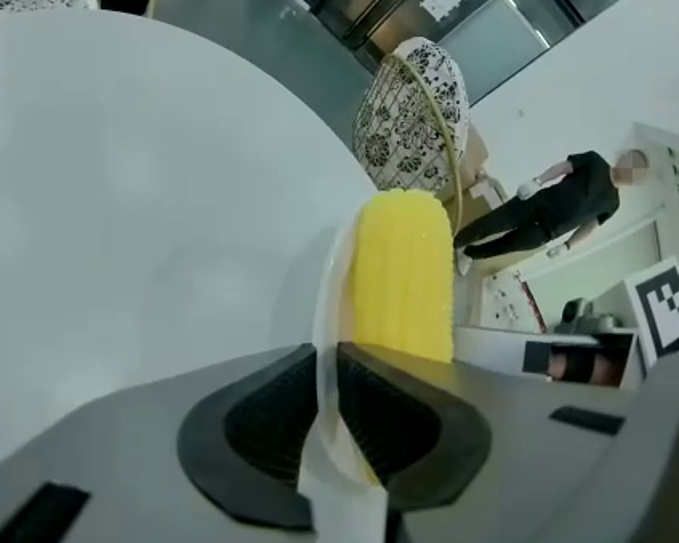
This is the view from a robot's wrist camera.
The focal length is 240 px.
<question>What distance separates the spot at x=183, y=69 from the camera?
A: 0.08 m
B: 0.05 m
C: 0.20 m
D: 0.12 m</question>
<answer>D: 0.12 m</answer>
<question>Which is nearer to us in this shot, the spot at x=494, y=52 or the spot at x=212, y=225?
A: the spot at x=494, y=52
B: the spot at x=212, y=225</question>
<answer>B: the spot at x=212, y=225</answer>
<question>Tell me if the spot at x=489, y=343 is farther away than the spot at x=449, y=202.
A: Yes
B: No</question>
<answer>B: No</answer>
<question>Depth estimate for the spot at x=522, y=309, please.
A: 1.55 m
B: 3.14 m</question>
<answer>B: 3.14 m</answer>
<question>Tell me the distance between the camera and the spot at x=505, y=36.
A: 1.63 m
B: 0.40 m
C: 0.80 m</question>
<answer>A: 1.63 m</answer>
